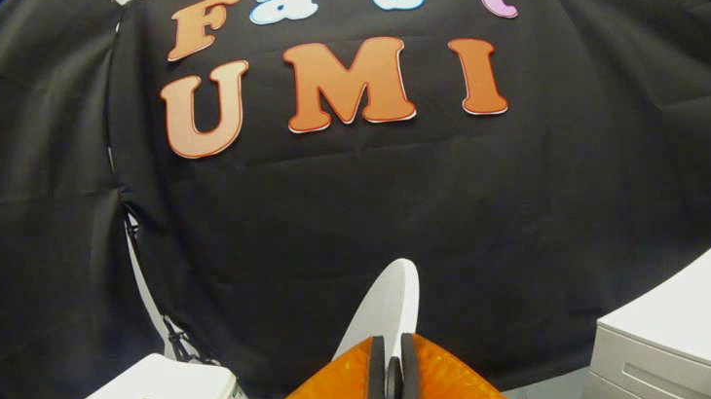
**Question:** Find the depth of the spot at pixel 578,190. Give it in cm.
**Answer:** I'd say 97.7 centimetres.

**Question:** What's the depth of the spot at pixel 508,206 in this frame (cm)?
**Answer:** Estimated at 98.3 centimetres.

**Question:** please estimate depth for the spot at pixel 295,12
Give it in cm.
**Answer:** 93.6 centimetres from the camera.

**Question:** Tell me the distance from the camera to the spot at pixel 160,285. Give it in cm.
**Answer:** Close to 111.9 centimetres.

**Question:** What depth does the camera see the spot at pixel 518,138 at (cm)?
**Answer:** I'd estimate 96.7 centimetres.

**Question:** How far does the camera sit from the spot at pixel 276,3 (cm)?
**Answer:** It's 93.3 centimetres away.

**Question:** Distance of the spot at pixel 579,49 from the lens (cm)?
**Answer:** Looks like 93.9 centimetres.

**Question:** How far off is the spot at pixel 160,285 from the spot at pixel 578,190 (cm)?
**Answer:** Roughly 177.0 centimetres in a straight line.

